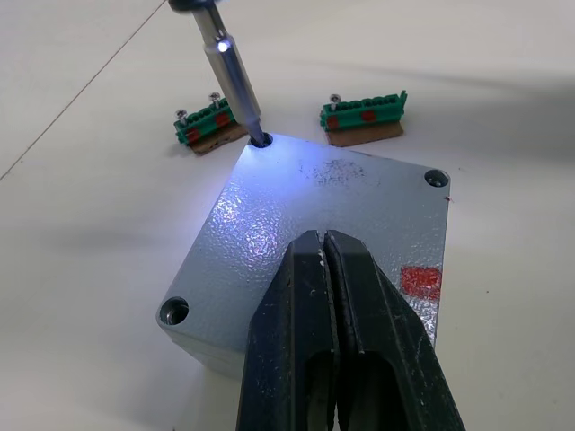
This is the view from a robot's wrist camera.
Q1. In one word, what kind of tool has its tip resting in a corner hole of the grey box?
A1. Screwdriver

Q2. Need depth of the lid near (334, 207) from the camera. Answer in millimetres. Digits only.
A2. 116

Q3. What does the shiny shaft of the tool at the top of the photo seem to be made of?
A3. It seems to be made of metal.

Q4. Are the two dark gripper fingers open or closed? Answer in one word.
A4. Closed

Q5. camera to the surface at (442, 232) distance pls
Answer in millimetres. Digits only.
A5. 110

